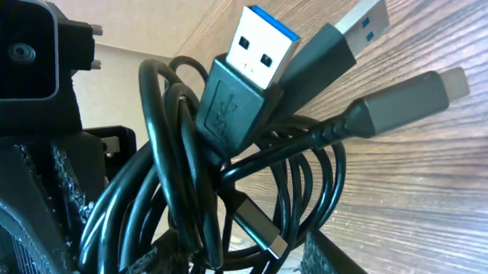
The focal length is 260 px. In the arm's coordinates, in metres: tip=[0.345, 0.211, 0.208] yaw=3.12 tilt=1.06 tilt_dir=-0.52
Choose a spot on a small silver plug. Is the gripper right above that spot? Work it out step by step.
Small silver plug: at (262, 230)
Where the gripper would land: (247, 239)
Gap right in the picture ~ -0.010 m, after correcting for the viewing angle (in raw pixels, the point is right of the landing spot)
Gap up in the picture ~ -0.001 m
Picture right, in the arm's axes = (cos(yaw), sin(yaw)) = (cos(3.12), sin(3.12)) = (-1.000, 0.022)
Picture up, in the arm's axes = (-sin(yaw), cos(yaw)) = (-0.022, -1.000)
Move = gap right * picture right + gap up * picture up = -0.010 * (-1.000, 0.022) + (-0.001) * (-0.022, -1.000) = (0.010, 0.001) m
Target = tip + move = (0.345, 0.211) + (0.010, 0.001) = (0.355, 0.212) m
Length of the move = sqrt(0.010**2 + 0.001**2) = 0.010 m
Lined up (within 0.02 m)? 0.010 < 0.02, so yes
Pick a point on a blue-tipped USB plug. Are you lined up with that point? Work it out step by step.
Blue-tipped USB plug: at (254, 48)
Where the gripper would land: (247, 239)
Gap right in the picture ~ 0.018 m
Gap up in the picture ~ 0.061 m
Picture right, in the arm's axes = (cos(yaw), sin(yaw)) = (cos(3.12), sin(3.12)) = (-1.000, 0.022)
Picture up, in the arm's axes = (-sin(yaw), cos(yaw)) = (-0.022, -1.000)
Move = gap right * picture right + gap up * picture up = 0.018 * (-1.000, 0.022) + 0.061 * (-0.022, -1.000) = (-0.019, -0.061) m
Target = tip + move = (0.345, 0.211) + (-0.019, -0.061) = (0.326, 0.150) m
Length of the move = sqrt((-0.019)**2 + (-0.061)**2) = 0.064 m
Lined up (within 0.02 m)? 0.064 >= 0.02, so no
